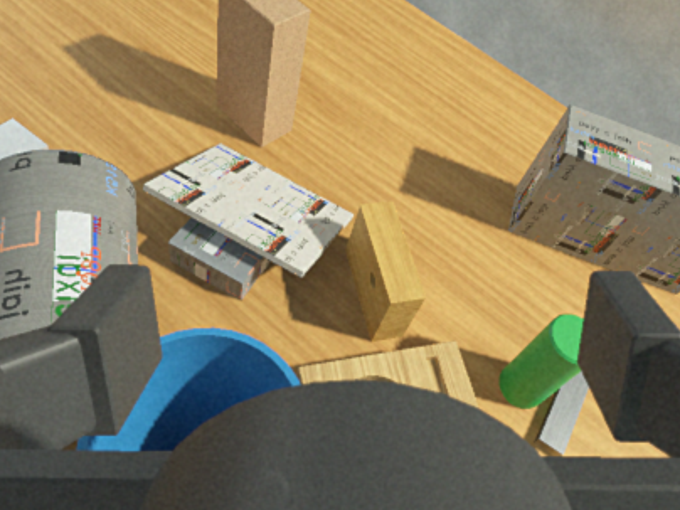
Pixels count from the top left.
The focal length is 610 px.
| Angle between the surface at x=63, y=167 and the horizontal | 13 degrees |
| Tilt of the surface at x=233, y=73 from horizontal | 90 degrees |
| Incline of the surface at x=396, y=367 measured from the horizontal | 0 degrees |
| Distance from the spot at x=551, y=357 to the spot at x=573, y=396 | 3 inches |
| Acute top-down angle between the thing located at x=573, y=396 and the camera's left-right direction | 56 degrees |
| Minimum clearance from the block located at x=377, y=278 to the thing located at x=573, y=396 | 4 inches |
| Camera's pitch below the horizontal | 57 degrees |
